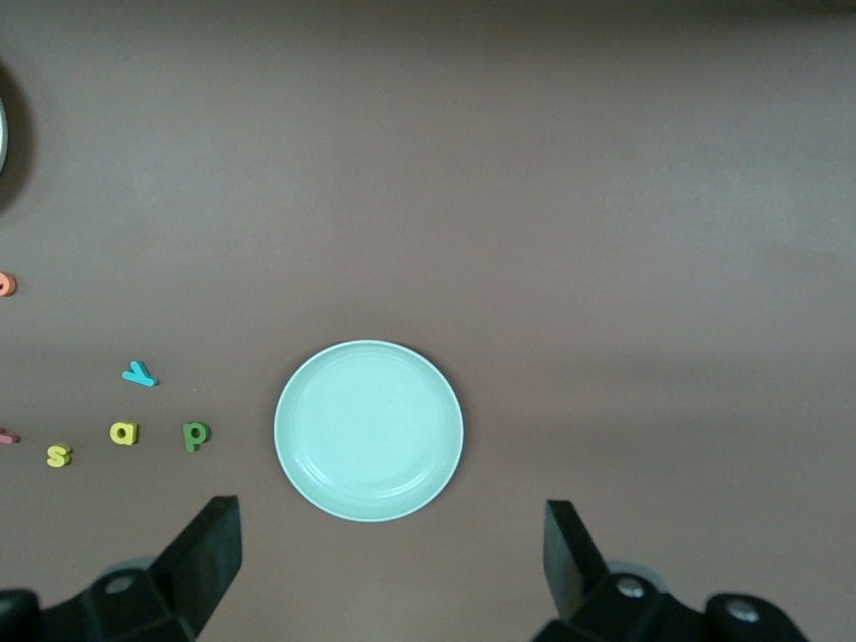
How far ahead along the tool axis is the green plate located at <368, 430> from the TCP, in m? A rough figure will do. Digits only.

0.39

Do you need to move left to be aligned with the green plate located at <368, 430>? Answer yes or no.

yes

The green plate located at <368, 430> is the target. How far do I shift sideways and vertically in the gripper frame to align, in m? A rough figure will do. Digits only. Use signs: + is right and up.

-0.05, -0.10

